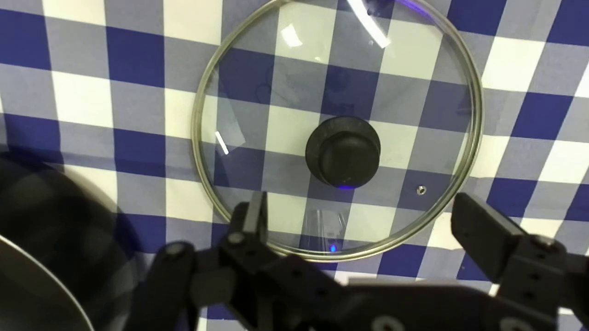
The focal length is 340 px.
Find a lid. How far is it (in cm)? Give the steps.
Location: (338, 106)
Opposite edges: (193, 130), (480, 130)
Span in the image = 480 - 193 = 287 px
Actual span ≈ 24.7 cm
Distance = focal length * actual span / span in the image = 340 * 24.7 / 287 = 29.3 cm
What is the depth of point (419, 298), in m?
0.091
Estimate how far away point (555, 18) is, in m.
0.265
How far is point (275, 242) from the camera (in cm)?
33.3
